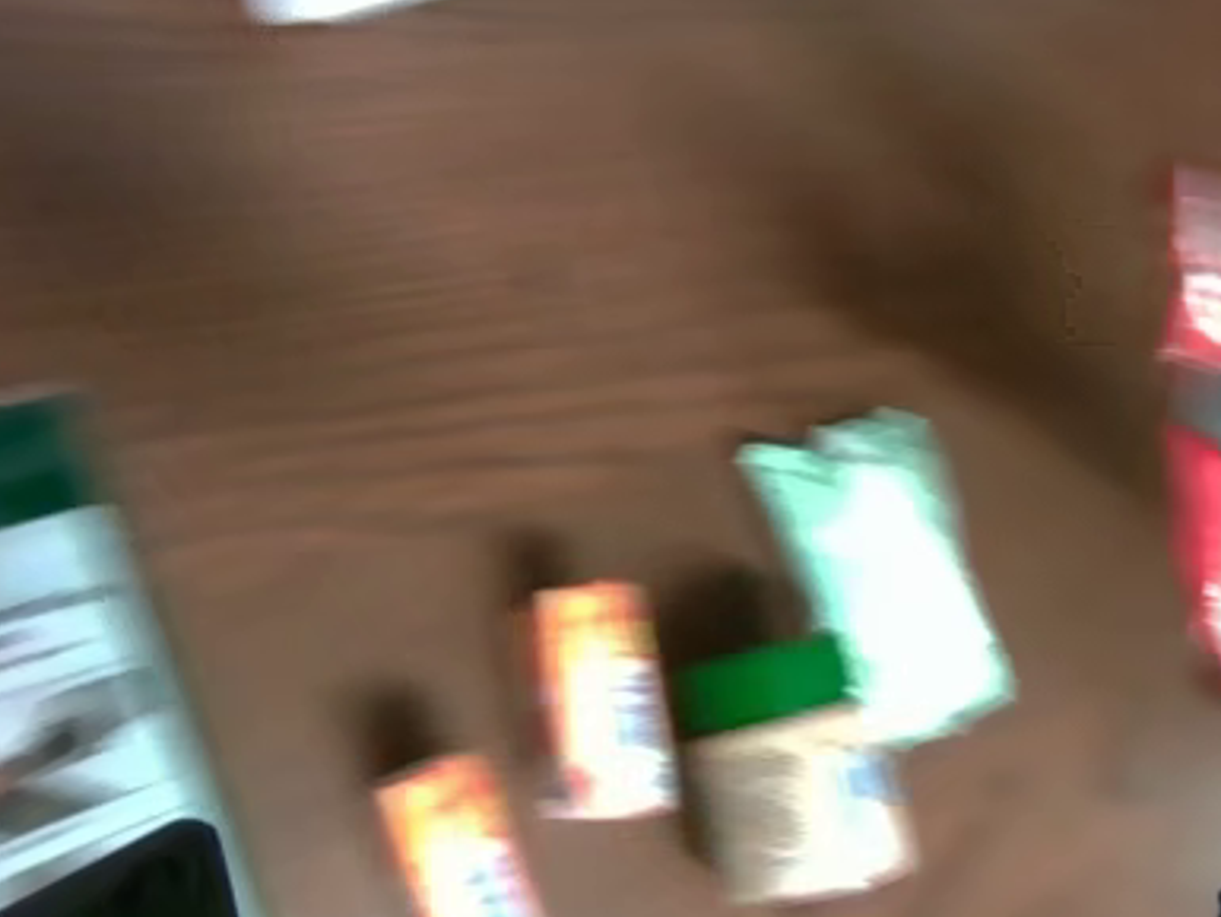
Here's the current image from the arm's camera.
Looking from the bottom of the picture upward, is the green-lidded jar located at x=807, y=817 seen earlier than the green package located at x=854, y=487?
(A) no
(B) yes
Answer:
B
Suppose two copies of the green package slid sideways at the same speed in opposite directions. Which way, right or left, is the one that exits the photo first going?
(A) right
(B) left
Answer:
A
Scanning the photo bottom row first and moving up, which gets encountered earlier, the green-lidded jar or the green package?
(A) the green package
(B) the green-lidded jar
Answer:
B
